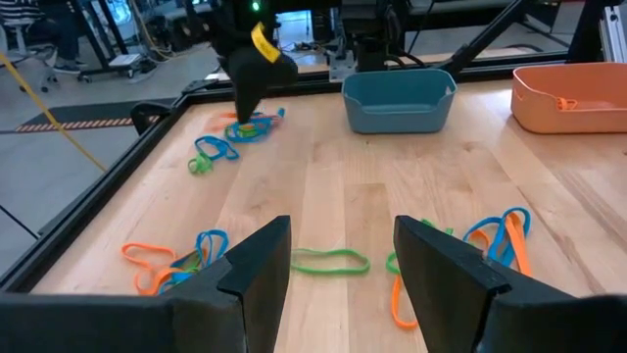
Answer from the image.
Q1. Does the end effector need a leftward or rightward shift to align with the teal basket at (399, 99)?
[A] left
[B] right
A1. B

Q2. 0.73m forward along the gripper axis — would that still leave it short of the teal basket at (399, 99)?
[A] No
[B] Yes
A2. A

